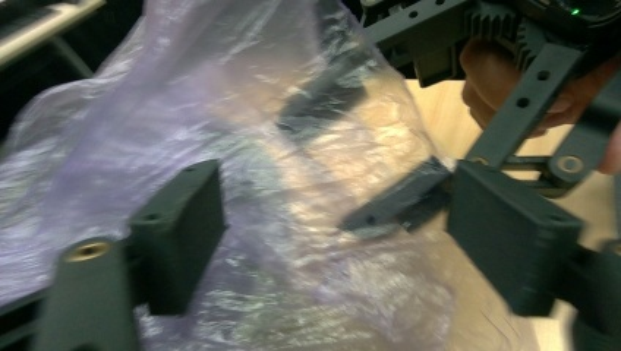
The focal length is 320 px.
The depth of the surface at 104,252 is 66 mm.
Given the surface at 470,328 and the surface at 134,230, the farther one from the lens is the surface at 470,328.
Between the surface at 538,110 and the surface at 56,18, the more distant from the lens is the surface at 56,18.
The depth of the surface at 481,202 is 80 mm.
The surface at 561,182 is at a depth of 100 mm.
The straight-line distance between the surface at 104,252 and the surface at 481,202 is 88 mm.
